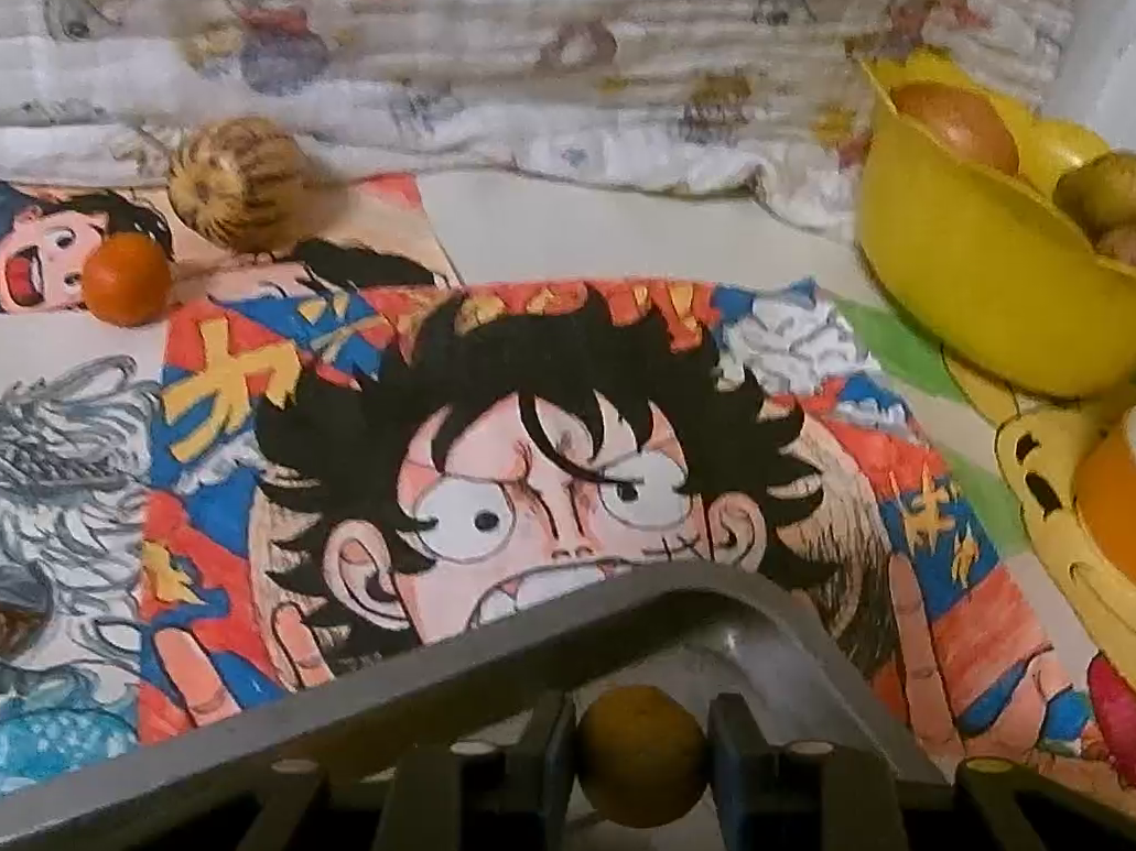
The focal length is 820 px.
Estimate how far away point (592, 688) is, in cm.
20.8
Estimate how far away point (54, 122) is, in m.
0.246
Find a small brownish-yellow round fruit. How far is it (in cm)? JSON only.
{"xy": [642, 766], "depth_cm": 14.0}
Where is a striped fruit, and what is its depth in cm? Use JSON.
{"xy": [229, 185], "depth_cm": 25.1}
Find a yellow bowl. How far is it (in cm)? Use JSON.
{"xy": [998, 282], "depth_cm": 30.7}
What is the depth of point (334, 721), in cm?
17.1
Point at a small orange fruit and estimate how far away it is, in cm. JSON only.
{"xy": [128, 279], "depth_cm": 22.8}
